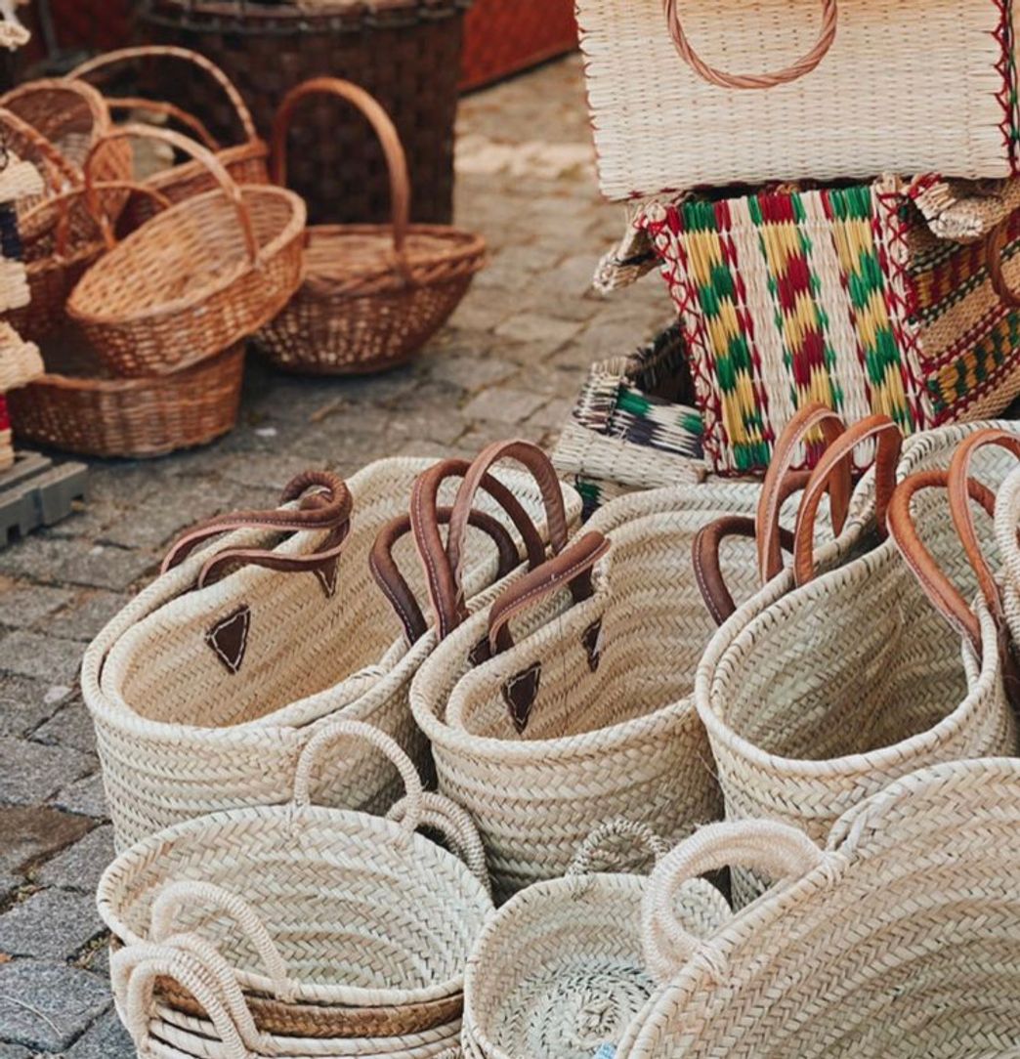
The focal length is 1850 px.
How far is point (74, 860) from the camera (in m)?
2.811
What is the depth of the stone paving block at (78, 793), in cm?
298.0
